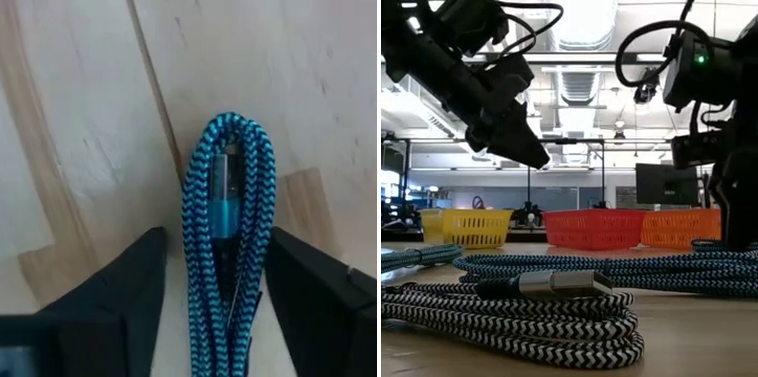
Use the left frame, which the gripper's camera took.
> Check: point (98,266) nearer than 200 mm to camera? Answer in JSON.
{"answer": true}
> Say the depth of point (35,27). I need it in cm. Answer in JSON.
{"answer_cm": 8.7}
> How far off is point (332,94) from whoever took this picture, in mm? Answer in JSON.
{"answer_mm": 91}
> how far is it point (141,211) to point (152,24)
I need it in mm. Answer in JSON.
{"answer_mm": 49}
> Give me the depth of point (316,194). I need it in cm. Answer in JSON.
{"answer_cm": 9.4}
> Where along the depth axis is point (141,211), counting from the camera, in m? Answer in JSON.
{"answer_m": 0.094}
